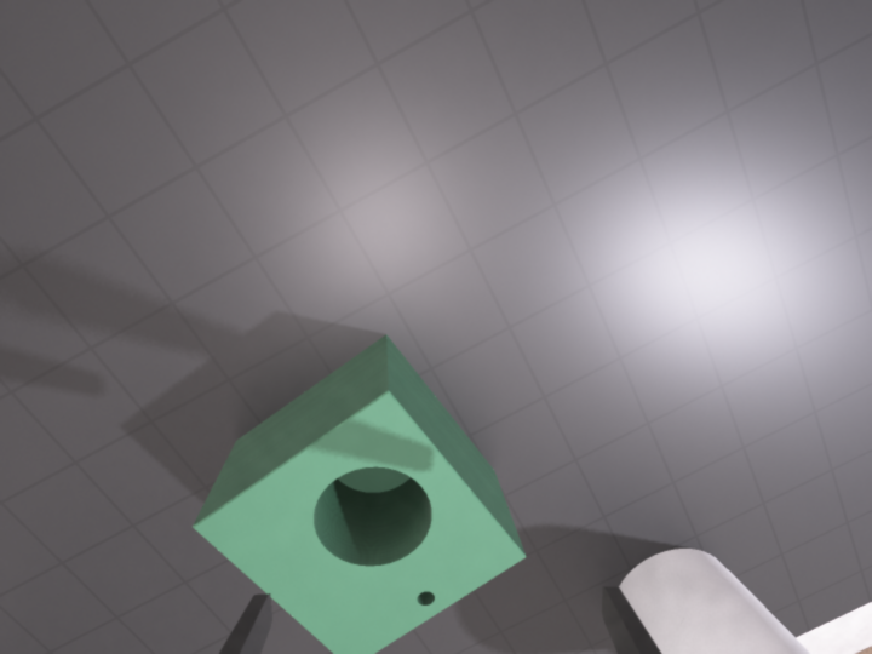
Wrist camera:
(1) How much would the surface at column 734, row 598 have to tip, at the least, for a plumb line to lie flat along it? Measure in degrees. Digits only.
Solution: 5
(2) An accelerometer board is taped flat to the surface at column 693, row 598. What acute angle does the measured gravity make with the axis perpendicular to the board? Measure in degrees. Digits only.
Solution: 86
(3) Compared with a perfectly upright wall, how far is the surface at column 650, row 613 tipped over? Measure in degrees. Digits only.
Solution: 4
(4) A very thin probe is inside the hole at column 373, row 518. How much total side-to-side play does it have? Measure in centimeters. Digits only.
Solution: 4
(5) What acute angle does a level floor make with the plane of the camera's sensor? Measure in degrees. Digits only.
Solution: 19
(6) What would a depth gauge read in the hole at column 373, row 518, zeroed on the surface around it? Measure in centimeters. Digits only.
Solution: 4
